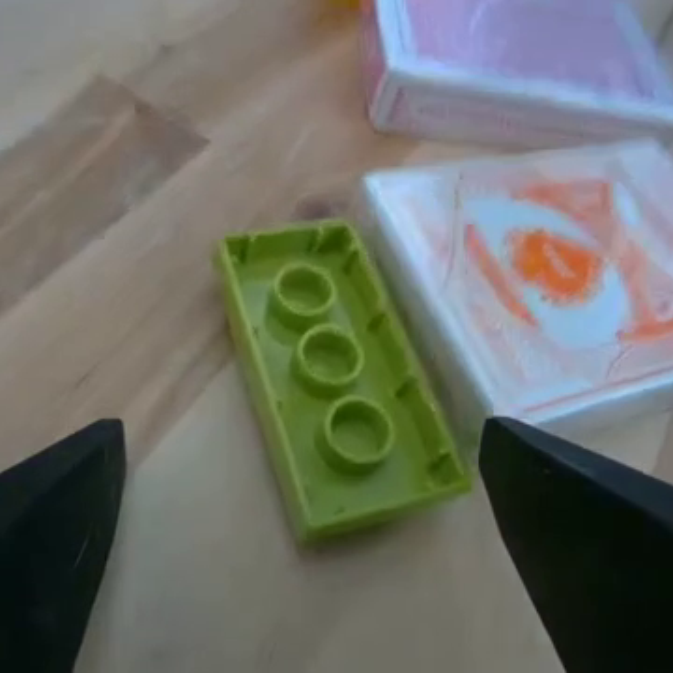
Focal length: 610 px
The lateral move that lines the hand up with the orange-backed card box @ <571, 281> is 5.7 centimetres right.
Measured from the fingertips, the lime green brick @ <343, 374> is 1.7 centimetres away.
In my own camera frame, to point at the orange-backed card box @ <571, 281> I have to go up.
Ignoring sideways offset, the orange-backed card box @ <571, 281> is ahead of the fingertips along the tool axis by 3.1 centimetres.
